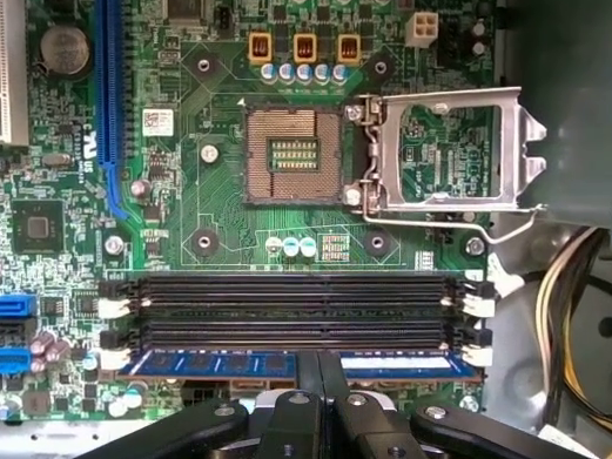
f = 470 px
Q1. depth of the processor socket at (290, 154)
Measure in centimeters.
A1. approx. 19.7cm

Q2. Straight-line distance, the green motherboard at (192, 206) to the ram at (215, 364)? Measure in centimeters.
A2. approx. 6.6cm

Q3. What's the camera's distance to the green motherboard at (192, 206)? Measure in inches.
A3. approx. 7.8in

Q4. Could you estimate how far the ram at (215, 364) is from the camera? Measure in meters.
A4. approx. 0.181m

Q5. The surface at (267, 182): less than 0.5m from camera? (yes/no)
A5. yes

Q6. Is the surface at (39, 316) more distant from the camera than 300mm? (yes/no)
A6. no

